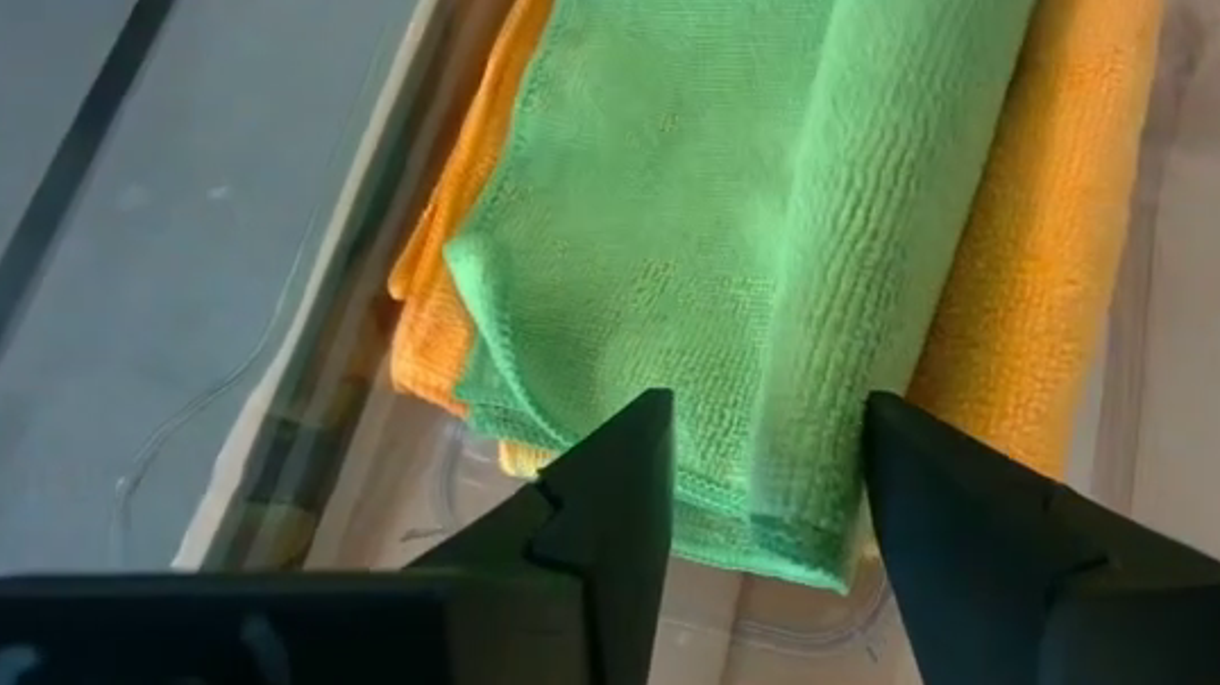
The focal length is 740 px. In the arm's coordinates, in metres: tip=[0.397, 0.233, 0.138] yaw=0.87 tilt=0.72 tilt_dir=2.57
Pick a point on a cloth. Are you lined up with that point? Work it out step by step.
Cloth: pixel (431, 332)
Going straight down, the gripper lands at: (783, 498)
Gap right in the picture ≈ -0.090 m
Gap up in the picture ≈ 0.037 m
Picture right, in the arm's axes = (cos(yaw), sin(yaw)) = (cos(0.87), sin(0.87)) = (0.645, 0.764)
Picture up, in the arm's axes = (-sin(yaw), cos(yaw)) = (-0.764, 0.645)
Move = gap right × picture right + gap up × picture up = -0.090 × (0.645, 0.764) + 0.037 × (-0.764, 0.645) = (-0.086, -0.045) m
Goal = tip + move = (0.397, 0.233) + (-0.086, -0.045) = (0.311, 0.188) m
Length of the move = √((-0.086)² + (-0.045)²) = 0.097 m
Lined up (within 0.02 m)? 0.097 ≥ 0.02, so no
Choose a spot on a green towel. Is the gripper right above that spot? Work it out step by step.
Green towel: pixel (699, 250)
Going straight down, the gripper lands at: (783, 498)
Gap right in the picture ≈ -0.017 m
Gap up in the picture ≈ 0.053 m
Picture right, in the arm's axes = (cos(yaw), sin(yaw)) = (cos(0.87), sin(0.87)) = (0.645, 0.764)
Picture up, in the arm's axes = (-sin(yaw), cos(yaw)) = (-0.764, 0.645)
Move = gap right × picture right + gap up × picture up = -0.017 × (0.645, 0.764) + 0.053 × (-0.764, 0.645) = (-0.051, 0.021) m
Goal = tip + move = (0.397, 0.233) + (-0.051, 0.021) = (0.346, 0.254) m
Length of the move = √((-0.051)² + 0.021²) = 0.055 m
Lined up (within 0.02 m)? 0.055 ≥ 0.02, so no
